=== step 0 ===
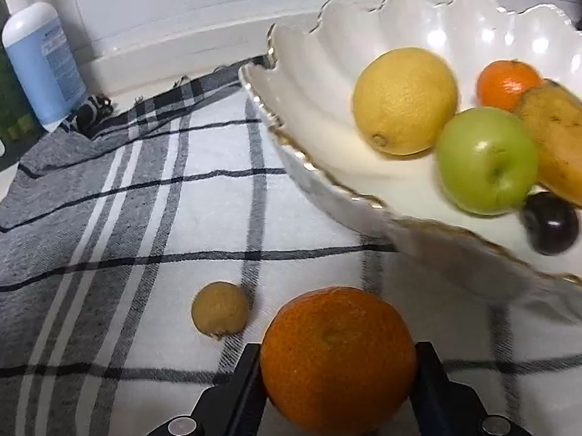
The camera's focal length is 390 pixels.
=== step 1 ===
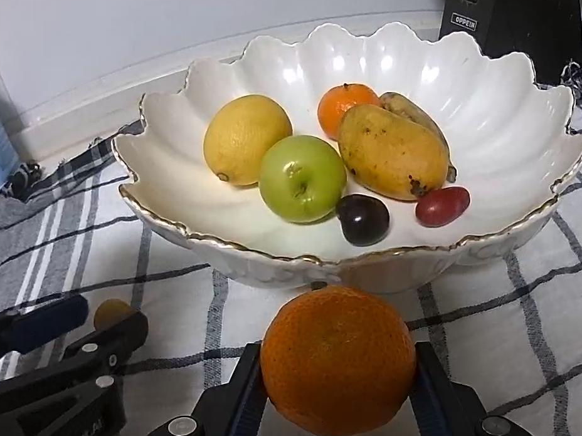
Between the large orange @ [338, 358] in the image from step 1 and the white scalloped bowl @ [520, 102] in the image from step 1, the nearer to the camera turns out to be the large orange.
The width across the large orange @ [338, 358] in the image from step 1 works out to 4.3 cm.
